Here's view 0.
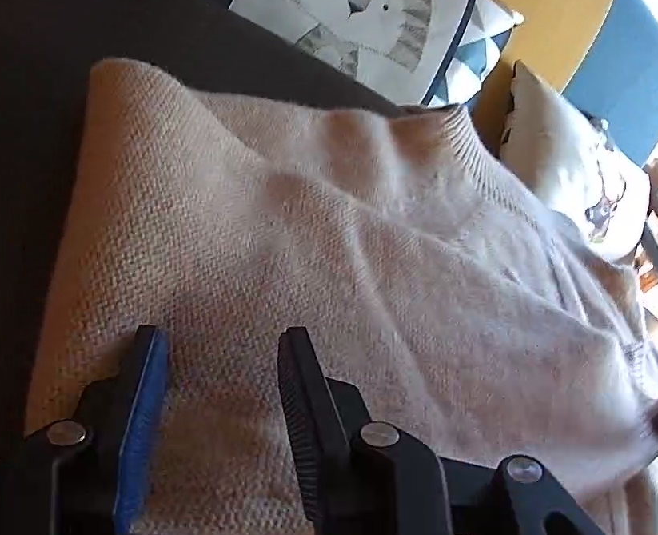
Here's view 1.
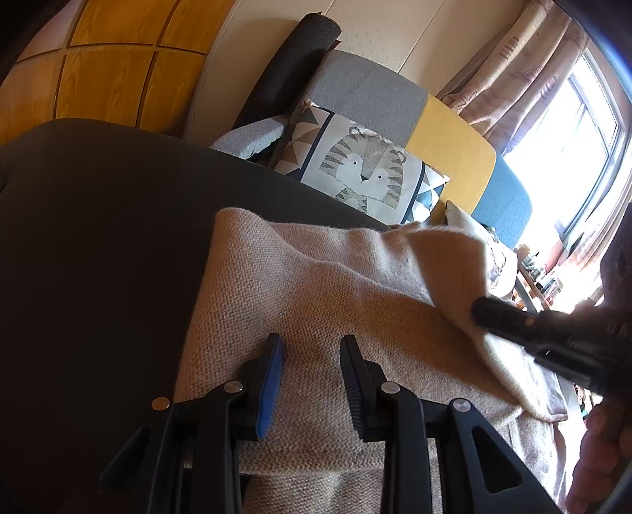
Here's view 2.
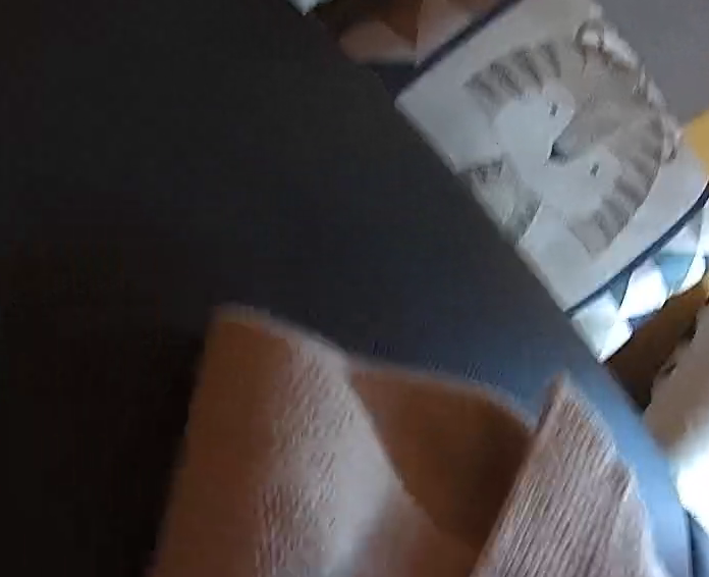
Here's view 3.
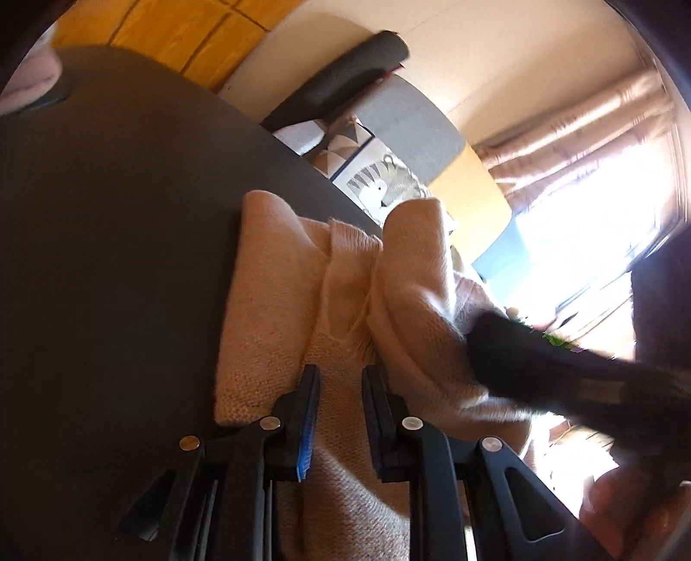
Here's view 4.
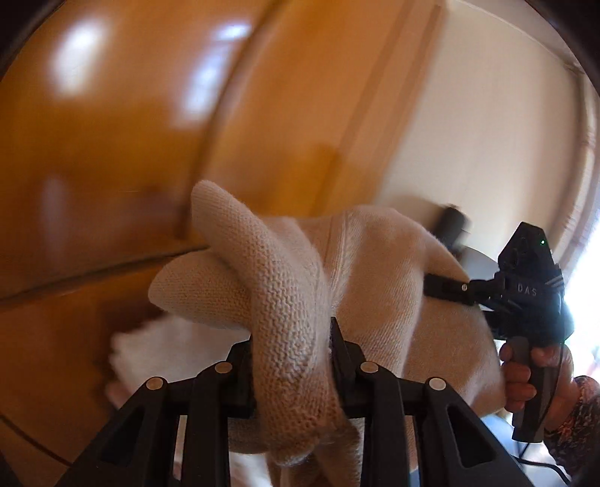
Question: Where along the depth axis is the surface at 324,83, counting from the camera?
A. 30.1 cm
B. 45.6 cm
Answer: A

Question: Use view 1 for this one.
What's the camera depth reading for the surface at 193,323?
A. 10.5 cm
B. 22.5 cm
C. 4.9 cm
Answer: A

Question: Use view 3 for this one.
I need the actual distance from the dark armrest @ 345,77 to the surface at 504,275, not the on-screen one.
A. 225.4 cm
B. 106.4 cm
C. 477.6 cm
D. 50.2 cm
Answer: B

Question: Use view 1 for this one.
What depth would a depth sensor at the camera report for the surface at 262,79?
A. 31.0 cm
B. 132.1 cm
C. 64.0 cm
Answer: C

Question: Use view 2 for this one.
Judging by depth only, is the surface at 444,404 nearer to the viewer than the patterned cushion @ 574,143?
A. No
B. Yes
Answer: B

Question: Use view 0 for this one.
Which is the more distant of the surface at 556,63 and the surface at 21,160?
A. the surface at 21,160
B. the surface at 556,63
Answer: B

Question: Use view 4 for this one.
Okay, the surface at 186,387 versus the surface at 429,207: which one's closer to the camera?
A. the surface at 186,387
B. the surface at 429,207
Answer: A

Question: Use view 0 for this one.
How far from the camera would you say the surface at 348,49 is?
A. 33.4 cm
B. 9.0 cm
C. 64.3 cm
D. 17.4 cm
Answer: C

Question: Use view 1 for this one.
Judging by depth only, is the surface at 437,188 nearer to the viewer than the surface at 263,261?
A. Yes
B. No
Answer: B

